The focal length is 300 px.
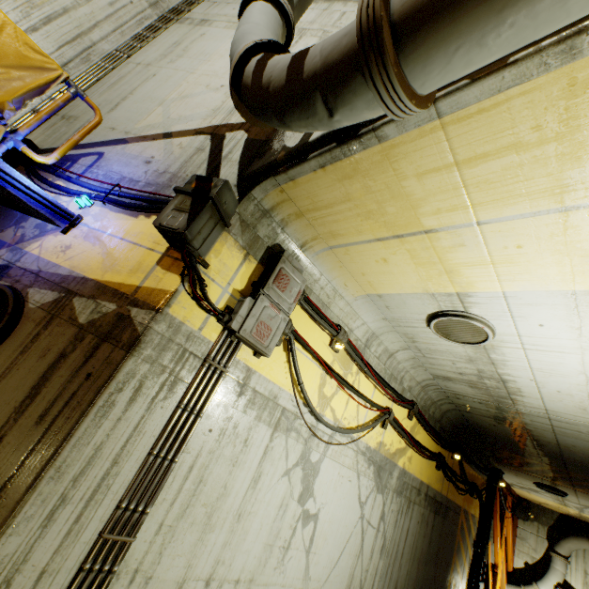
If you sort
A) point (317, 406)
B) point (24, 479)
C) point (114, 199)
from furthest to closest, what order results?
point (317, 406) > point (114, 199) > point (24, 479)

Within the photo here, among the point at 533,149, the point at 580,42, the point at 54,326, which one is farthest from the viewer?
the point at 54,326

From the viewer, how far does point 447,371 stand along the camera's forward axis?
5.63 m

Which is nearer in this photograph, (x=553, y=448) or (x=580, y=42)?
(x=580, y=42)

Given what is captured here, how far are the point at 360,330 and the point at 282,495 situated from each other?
265 cm

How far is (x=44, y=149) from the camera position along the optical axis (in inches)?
175

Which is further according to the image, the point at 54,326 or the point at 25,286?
the point at 25,286

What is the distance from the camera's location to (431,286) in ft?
12.3

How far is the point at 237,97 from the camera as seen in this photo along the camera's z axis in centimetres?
262

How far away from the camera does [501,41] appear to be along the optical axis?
1.30 m

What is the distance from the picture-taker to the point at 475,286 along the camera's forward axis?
134 inches

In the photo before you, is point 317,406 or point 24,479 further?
point 317,406

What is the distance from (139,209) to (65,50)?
4245 mm

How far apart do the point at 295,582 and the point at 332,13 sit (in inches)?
372

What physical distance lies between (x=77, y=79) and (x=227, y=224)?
4640 millimetres

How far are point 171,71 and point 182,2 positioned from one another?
2804 mm

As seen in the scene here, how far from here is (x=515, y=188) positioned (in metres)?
2.31

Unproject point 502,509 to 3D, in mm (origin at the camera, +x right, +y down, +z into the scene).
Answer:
(8207, 8494, 11797)

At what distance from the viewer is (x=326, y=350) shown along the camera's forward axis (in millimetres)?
4522

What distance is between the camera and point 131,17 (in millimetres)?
5932

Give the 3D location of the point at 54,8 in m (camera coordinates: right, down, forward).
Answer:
(-4.06, -4.83, 5.12)

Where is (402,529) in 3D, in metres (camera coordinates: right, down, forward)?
(2.18, 4.73, 6.04)

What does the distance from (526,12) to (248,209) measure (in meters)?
2.79
